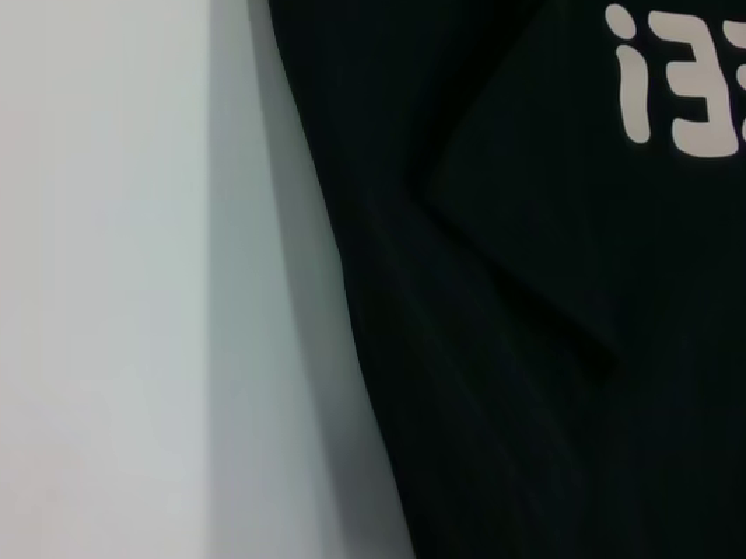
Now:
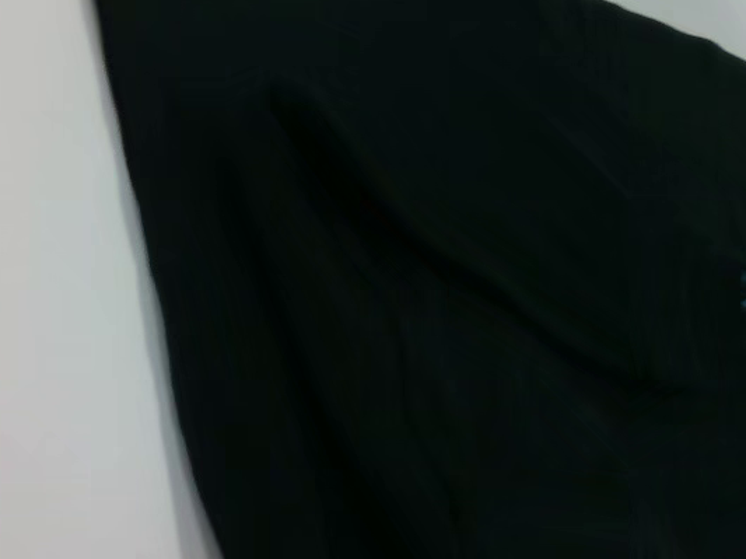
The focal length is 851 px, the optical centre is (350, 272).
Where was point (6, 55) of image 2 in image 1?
out of view
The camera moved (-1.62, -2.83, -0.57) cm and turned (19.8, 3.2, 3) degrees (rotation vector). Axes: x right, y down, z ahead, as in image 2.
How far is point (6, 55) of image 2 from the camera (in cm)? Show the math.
In image 1: out of view, so can't triangulate
Estimated depth ≈ 25.2 cm
